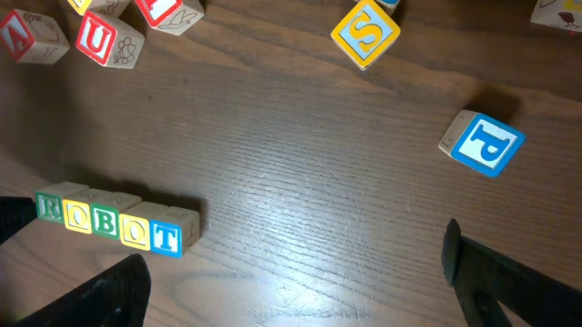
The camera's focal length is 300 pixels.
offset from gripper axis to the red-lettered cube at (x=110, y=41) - left 5.1 in, up 2.5 in
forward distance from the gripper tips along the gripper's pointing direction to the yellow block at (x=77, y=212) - 5.7 in
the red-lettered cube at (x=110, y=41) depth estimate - 8.3 in
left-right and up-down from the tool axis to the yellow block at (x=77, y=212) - left 7.4 in, down 3.0 in
